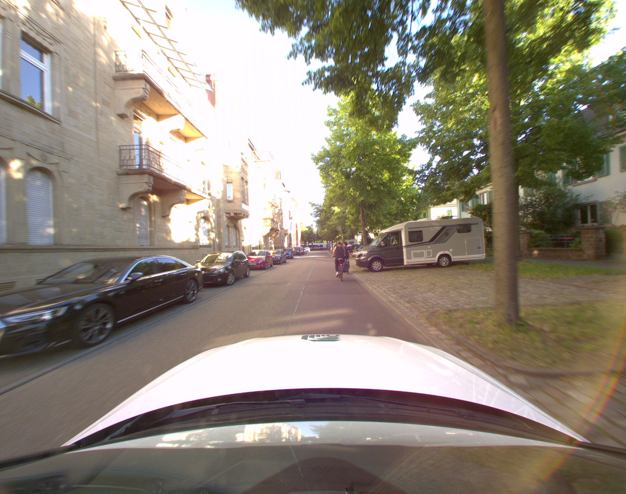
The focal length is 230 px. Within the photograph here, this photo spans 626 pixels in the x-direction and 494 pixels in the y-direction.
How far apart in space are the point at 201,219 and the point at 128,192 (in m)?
6.86

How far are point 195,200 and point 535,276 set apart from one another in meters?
15.7

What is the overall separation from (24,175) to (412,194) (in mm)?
24878

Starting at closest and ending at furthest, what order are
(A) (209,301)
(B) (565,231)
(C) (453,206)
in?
(A) (209,301) → (B) (565,231) → (C) (453,206)

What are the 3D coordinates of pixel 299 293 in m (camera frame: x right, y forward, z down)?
(-0.59, 7.82, 1.57)

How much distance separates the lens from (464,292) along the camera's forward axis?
6649 mm

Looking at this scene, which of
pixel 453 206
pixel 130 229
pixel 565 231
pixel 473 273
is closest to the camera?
pixel 130 229

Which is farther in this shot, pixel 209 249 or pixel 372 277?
pixel 209 249

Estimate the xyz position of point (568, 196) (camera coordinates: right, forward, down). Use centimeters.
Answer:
(1519, 1416, -296)

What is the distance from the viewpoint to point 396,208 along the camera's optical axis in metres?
24.2

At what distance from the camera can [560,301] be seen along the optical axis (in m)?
5.00

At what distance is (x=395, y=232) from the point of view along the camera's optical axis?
42.3 ft

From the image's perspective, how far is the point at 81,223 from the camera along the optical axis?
7.34 metres

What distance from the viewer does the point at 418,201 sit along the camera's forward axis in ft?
79.3

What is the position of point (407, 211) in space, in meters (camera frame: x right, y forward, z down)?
(10.25, 26.70, -3.81)

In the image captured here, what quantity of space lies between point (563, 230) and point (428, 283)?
13023 millimetres

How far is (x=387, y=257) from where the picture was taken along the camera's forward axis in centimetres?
1282

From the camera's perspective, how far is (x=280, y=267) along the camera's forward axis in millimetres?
20013

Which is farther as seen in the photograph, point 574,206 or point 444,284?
point 574,206

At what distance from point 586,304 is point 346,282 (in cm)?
673

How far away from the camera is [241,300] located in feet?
23.4

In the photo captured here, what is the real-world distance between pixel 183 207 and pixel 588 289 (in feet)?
53.2

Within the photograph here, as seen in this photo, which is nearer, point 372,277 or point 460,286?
point 460,286
